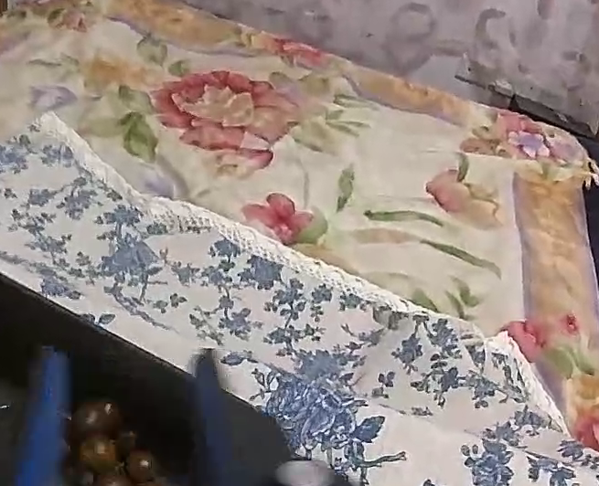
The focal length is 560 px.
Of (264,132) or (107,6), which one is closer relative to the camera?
(264,132)

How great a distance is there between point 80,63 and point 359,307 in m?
0.701

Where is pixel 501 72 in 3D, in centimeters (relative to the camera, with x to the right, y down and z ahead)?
(75.2, -57.7, 186.0)

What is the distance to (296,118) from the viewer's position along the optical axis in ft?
3.333

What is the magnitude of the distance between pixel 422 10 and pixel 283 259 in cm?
142.9

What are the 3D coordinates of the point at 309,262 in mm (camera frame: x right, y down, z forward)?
(13, 25, 720)

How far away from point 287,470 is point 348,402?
0.587 ft

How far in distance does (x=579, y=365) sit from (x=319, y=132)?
58.8 centimetres

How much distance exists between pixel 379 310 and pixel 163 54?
736mm

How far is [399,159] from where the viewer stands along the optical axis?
991mm

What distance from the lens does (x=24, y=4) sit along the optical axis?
108.2 cm

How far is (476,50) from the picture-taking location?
1.842 m

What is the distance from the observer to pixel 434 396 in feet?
1.599

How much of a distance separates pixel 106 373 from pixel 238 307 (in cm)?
43.8

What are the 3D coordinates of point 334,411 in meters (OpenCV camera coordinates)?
(0.019, 0.076, 0.251)

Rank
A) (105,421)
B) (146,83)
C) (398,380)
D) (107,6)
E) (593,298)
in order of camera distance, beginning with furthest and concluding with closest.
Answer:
1. (107,6)
2. (146,83)
3. (593,298)
4. (398,380)
5. (105,421)

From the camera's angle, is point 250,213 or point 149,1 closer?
point 250,213

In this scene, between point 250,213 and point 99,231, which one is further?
point 250,213

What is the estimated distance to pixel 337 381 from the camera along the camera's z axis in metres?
0.554

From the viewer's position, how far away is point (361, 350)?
605mm

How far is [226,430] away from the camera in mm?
97

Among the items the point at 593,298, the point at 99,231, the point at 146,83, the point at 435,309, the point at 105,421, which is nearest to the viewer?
the point at 105,421

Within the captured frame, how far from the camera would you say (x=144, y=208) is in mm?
691
